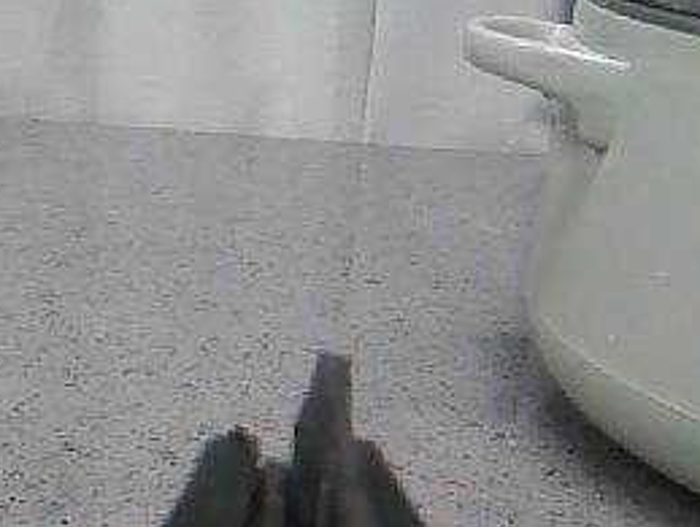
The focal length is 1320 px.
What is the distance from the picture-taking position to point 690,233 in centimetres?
34.0

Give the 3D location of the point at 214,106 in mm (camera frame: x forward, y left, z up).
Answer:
(787, 81, 94)

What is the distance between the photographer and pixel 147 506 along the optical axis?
0.348 m

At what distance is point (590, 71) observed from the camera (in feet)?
1.184

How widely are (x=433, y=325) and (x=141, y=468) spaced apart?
0.532 ft

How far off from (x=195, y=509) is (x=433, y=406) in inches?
12.58

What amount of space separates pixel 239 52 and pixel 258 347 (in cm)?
34.9

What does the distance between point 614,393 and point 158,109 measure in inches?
18.83

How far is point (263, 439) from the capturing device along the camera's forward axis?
0.393 metres

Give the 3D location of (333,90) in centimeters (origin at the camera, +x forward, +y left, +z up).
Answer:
(78.5, 1.0, 10.3)

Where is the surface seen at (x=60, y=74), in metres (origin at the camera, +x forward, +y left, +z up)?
(0.775, 0.171, 0.112)

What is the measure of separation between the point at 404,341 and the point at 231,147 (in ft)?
0.989

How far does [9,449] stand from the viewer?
37.2 cm

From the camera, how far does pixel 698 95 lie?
0.336 meters

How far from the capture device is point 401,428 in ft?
1.337

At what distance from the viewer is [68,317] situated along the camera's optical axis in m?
0.477

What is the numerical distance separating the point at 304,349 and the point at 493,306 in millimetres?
95

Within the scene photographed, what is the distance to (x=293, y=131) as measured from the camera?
79.4cm
